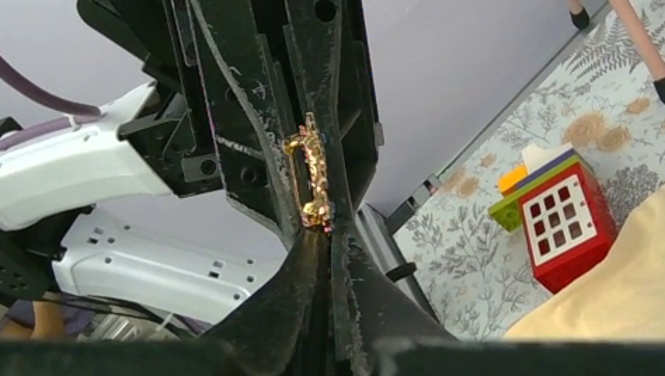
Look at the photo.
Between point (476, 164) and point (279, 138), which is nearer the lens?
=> Going with point (279, 138).
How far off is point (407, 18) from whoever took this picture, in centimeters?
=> I'd say 73.5 cm.
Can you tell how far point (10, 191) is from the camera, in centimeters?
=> Around 42.9 cm.
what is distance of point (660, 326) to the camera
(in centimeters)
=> About 40.6 cm from the camera.
